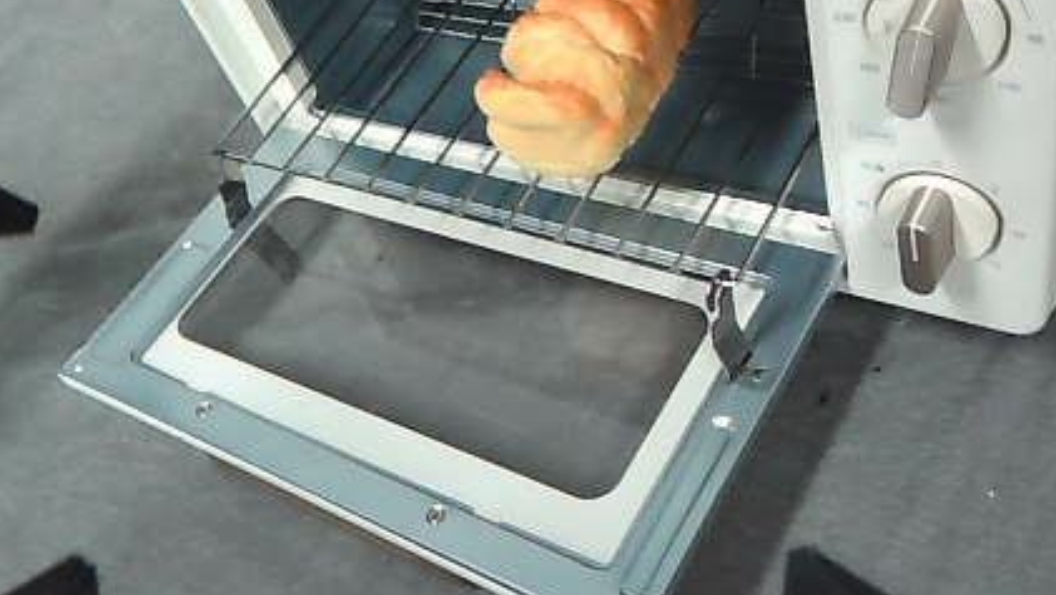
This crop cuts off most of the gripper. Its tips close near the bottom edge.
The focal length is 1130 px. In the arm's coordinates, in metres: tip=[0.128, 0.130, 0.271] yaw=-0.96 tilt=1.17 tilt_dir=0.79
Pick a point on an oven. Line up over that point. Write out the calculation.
Oven: at (1022, 21)
Going straight down, the gripper lands: below the picture
Offset right in the picture ≈ 0.117 m
Offset up in the picture ≈ 0.188 m
Picture right, in the arm's axes = (cos(yaw), sin(yaw)) = (cos(-0.96), sin(-0.96)) = (0.574, -0.819)
Picture up, in the arm's axes = (-sin(yaw), cos(yaw)) = (0.819, 0.574)
Move = offset right × picture right + offset up × picture up = 0.117 × (0.574, -0.819) + 0.188 × (0.819, 0.574) = (0.221, 0.012) m
Goal = tip + move = (0.128, 0.130) + (0.221, 0.012) = (0.349, 0.142) m
Length of the move = √(0.221² + 0.012²) = 0.221 m
Already lined up (within 0.02 m)? 0.221 ≥ 0.02, so no
